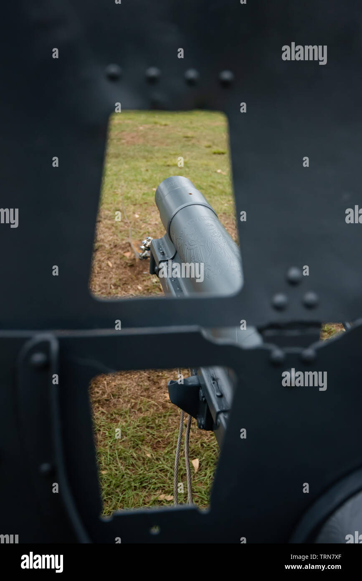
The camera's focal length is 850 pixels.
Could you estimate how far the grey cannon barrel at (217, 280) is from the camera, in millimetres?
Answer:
1624 mm.
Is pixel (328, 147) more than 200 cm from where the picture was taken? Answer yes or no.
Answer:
No.
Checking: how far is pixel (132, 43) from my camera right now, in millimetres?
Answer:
1162 mm.
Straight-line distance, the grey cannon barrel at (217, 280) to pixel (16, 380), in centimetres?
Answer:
54.0 cm.
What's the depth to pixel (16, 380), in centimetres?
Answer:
120.1 cm.
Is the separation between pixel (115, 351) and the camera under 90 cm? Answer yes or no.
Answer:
No.
